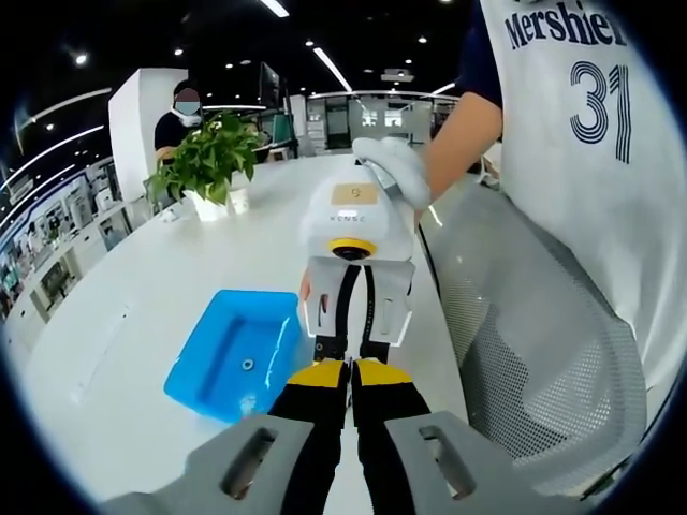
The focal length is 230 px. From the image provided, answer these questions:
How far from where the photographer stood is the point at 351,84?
439.5 centimetres

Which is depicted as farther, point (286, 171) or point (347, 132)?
point (347, 132)

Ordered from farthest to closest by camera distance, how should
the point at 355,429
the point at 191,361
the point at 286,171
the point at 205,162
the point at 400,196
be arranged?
the point at 286,171 → the point at 205,162 → the point at 191,361 → the point at 355,429 → the point at 400,196

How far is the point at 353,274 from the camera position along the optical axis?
0.179 m

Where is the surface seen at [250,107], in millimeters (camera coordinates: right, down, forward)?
(-2356, -3673, 4242)

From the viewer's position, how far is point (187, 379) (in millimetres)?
177

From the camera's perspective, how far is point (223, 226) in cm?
59.4

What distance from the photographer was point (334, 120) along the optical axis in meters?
5.073

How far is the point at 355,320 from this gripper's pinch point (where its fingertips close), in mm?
181

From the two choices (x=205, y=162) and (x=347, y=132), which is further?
(x=347, y=132)

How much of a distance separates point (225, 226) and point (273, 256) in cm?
27.3

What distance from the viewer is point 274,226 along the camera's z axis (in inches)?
21.98

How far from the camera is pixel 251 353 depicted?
248 mm

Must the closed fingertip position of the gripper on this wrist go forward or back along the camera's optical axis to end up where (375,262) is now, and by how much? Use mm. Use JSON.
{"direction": "forward", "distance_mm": 54}

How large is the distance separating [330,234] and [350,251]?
0.016 metres

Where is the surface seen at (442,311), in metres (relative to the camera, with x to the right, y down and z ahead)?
(0.133, 0.074, 0.293)

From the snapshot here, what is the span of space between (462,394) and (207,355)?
0.297 meters

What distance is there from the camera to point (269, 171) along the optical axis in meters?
1.291

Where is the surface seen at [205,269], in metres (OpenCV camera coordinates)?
(-0.301, 0.023, 0.413)

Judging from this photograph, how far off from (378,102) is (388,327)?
6.124 m

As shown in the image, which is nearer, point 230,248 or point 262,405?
point 262,405

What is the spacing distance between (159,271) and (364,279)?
0.490m

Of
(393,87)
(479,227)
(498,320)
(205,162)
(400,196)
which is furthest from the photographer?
(393,87)

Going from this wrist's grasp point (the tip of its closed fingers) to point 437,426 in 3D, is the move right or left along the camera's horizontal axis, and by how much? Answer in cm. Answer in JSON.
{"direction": "right", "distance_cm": 2.3}

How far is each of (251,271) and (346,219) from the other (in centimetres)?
33.5

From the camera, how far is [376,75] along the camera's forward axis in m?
4.002

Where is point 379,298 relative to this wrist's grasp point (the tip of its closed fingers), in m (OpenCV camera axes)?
(0.020, -0.029, 0.052)
